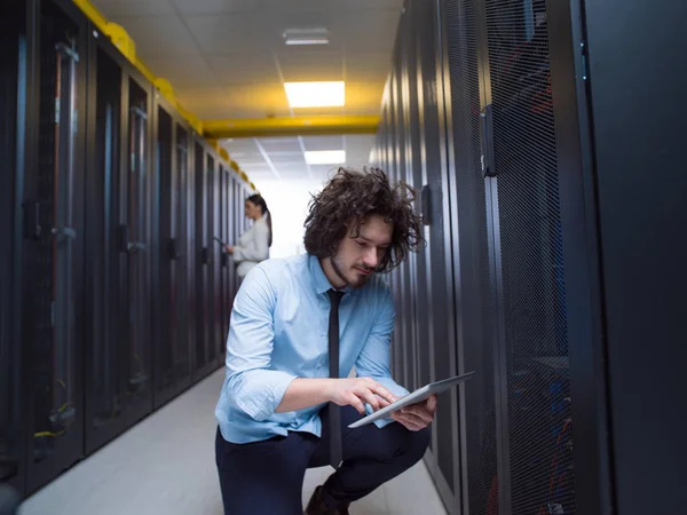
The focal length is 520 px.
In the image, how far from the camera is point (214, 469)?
2.13 m

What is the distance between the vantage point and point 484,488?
4.00 ft

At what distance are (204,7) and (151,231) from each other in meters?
1.58

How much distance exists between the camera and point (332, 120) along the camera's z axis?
19.1 ft

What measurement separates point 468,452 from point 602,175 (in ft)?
3.05

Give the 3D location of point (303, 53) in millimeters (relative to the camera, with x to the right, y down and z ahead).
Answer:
(-321, -1661, 4191)

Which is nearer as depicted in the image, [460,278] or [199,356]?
[460,278]

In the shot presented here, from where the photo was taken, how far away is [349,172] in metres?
1.42

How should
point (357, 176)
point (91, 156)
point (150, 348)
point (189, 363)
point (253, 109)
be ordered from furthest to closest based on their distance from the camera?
point (253, 109), point (189, 363), point (150, 348), point (91, 156), point (357, 176)

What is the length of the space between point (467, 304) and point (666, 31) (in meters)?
0.77

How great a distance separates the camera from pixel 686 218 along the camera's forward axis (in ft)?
2.17

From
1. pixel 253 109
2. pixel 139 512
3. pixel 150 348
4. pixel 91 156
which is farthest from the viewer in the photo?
pixel 253 109

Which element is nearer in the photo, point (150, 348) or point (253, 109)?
point (150, 348)

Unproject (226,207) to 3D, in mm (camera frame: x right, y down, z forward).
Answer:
(-1177, -499, 5172)

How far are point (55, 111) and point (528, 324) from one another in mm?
2072

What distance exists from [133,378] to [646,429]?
2740 millimetres

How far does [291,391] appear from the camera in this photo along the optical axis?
1.11 meters

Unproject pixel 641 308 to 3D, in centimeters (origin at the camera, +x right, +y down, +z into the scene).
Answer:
(38, 6, 65)

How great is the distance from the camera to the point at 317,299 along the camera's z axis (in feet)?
4.53

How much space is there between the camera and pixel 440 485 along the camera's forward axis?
6.03 feet

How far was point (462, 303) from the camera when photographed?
1355mm

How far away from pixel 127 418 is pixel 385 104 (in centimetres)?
240

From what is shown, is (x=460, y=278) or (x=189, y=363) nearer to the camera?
(x=460, y=278)
